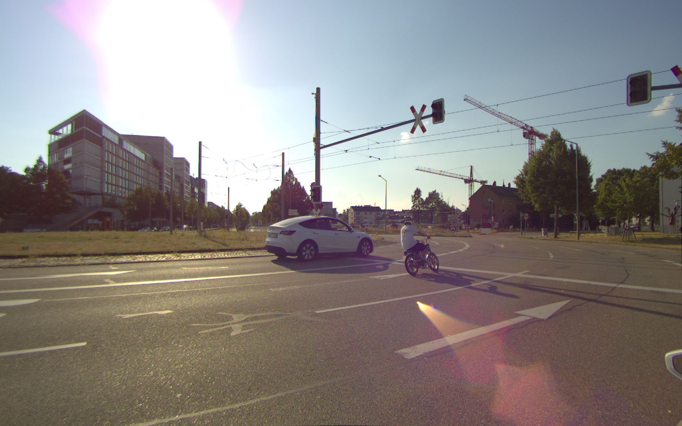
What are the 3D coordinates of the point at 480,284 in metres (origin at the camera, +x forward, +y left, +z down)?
(8.10, -3.18, 1.54)

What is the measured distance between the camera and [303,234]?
12509 millimetres

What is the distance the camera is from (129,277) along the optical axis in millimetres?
8420

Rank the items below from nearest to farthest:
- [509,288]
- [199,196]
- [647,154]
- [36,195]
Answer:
[509,288] < [647,154] < [199,196] < [36,195]

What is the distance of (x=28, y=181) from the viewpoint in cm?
5593

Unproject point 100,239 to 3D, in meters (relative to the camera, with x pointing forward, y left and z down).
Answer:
(18.23, 12.67, 1.21)

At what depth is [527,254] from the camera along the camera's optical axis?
15.8m

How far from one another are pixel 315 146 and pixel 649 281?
1540 cm

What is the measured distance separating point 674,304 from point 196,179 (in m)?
33.6

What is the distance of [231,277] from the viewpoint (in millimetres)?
8668

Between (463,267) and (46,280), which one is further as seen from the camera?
(463,267)

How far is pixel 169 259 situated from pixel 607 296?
484 inches

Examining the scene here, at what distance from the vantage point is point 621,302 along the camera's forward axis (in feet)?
21.6

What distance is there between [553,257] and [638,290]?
7375 millimetres

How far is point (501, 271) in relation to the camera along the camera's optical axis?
10150mm

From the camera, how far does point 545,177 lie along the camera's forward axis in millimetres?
38021

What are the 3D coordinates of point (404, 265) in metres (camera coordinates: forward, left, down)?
(9.71, -1.69, 1.34)

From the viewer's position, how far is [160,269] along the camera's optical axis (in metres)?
9.78

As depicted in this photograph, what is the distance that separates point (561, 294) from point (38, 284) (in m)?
11.1

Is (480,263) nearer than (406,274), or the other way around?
(406,274)

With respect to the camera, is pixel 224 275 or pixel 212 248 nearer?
pixel 224 275

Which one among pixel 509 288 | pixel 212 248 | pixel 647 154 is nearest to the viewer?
pixel 509 288

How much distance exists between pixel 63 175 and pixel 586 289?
74884mm
